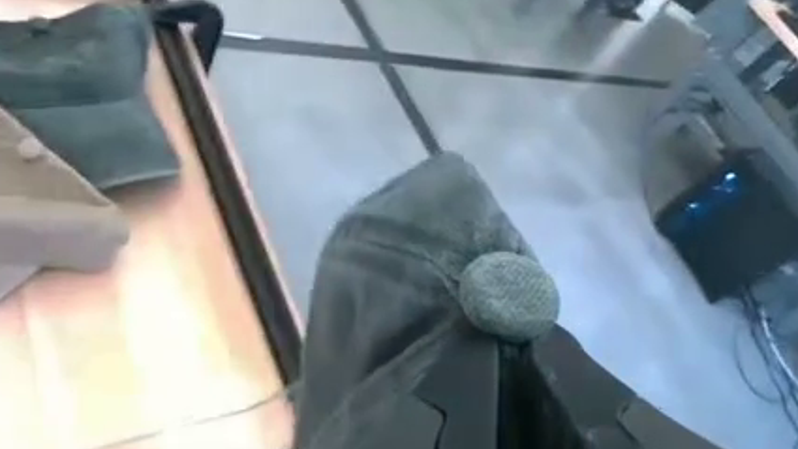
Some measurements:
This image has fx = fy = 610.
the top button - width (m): 0.016
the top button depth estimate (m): 0.099
